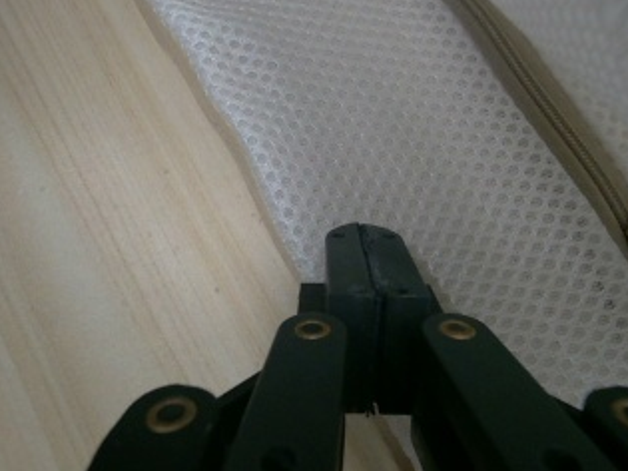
the beige zip located at column 559, row 124 distance from viewpoint (metres): 0.10
pixel column 367, row 58 distance from viewpoint (metres): 0.11
pixel column 62, row 176 distance from viewpoint (metres): 0.12
pixel column 156, row 46 distance from viewpoint (metres): 0.13
pixel column 459, row 306 distance from viewpoint (metres): 0.10
pixel column 611, row 422 distance from viewpoint (metres): 0.05
pixel column 154, row 322 camera distance (metres): 0.11
pixel column 575, row 48 distance to camera (metres): 0.12
